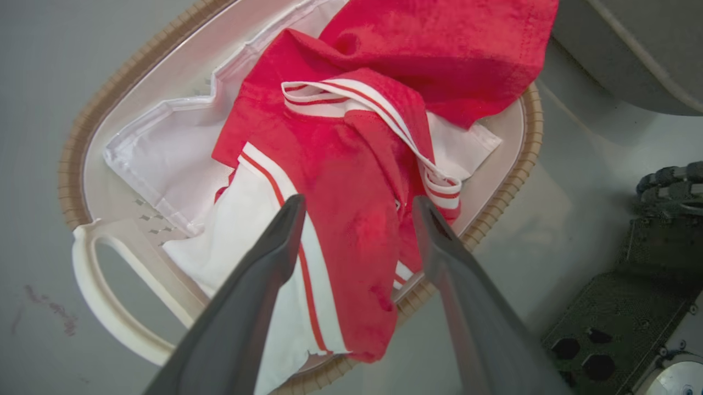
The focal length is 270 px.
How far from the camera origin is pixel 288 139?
0.20 meters

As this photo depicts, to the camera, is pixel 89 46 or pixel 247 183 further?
pixel 89 46

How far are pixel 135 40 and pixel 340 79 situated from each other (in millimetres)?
309

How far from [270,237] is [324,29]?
208mm

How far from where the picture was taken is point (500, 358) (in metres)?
0.05

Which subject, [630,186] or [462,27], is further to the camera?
[630,186]

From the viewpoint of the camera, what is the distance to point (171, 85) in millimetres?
193

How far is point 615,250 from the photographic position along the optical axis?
34.8cm

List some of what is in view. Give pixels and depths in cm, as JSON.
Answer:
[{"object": "basket", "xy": [88, 136], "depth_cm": 16.4}, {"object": "red clothing", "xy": [351, 181], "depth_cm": 16.4}]

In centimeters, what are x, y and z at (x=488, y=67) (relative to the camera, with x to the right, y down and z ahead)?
(9.1, -8.1, 18.0)

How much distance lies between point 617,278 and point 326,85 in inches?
15.28

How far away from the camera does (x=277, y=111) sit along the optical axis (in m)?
0.21

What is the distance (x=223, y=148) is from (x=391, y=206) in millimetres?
139

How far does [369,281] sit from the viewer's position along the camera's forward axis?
0.15m

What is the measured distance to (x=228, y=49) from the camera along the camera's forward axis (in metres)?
0.21

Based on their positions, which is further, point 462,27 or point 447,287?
point 462,27

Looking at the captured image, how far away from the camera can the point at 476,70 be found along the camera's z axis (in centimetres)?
18.4

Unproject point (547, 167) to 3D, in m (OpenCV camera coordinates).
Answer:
(0.259, -0.024, 0.352)
